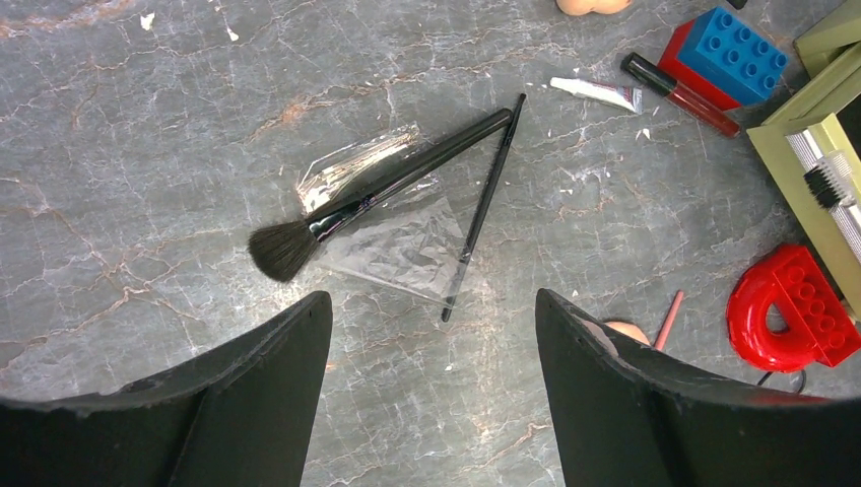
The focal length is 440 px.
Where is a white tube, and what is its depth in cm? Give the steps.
Location: (600, 93)
Opposite edges: (554, 77), (641, 102)
Size in the image = sqrt((641 - 554)^2 + (102 - 77)^2) = 91 px
Physical size ≈ 6.7 cm
Distance from the camera = focal length * physical size / size in the image = 440 * 6.7 / 91 = 32.4 cm
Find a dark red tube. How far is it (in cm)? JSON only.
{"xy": [681, 93], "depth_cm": 30.8}
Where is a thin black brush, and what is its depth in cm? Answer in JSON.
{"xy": [481, 213], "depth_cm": 30.2}
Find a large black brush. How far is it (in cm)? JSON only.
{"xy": [386, 187], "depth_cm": 28.5}
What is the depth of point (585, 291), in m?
0.32
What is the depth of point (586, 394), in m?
0.10
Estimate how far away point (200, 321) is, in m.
0.28
